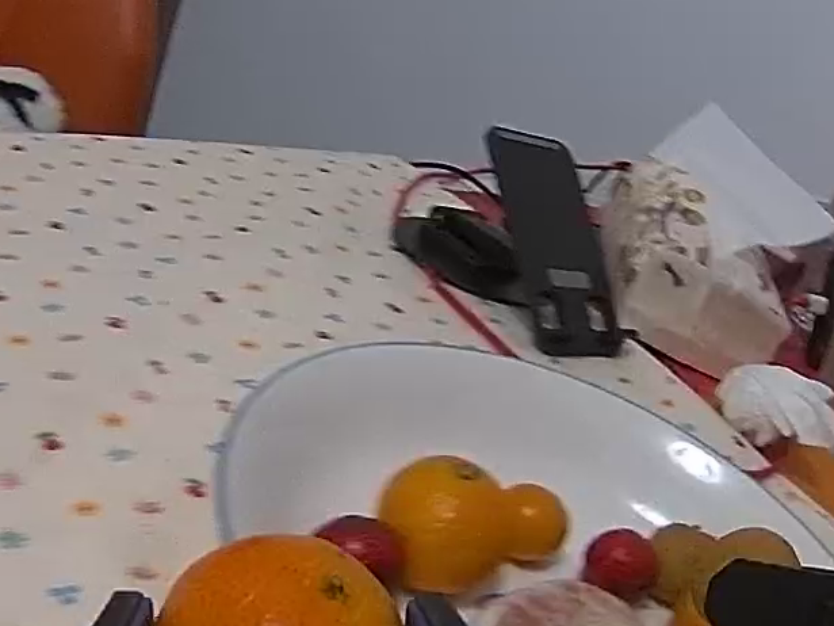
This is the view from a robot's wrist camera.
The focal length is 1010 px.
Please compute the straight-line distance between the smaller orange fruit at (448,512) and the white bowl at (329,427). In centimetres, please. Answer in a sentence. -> The distance separating the smaller orange fruit at (448,512) and the white bowl at (329,427) is roughly 4.9 centimeters.
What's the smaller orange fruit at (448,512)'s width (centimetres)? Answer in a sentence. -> The real width of the smaller orange fruit at (448,512) is roughly 3.2 centimeters.
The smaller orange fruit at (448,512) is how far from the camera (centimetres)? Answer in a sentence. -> From the lens, the smaller orange fruit at (448,512) is about 26.5 centimeters away.
